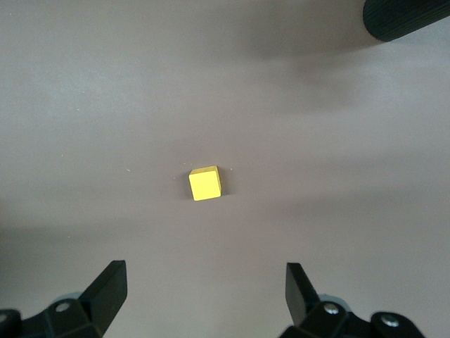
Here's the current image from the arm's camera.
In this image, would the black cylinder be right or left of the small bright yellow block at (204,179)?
Right.
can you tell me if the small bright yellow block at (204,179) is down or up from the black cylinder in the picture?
Down.
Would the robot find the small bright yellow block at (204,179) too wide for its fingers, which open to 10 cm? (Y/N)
N.
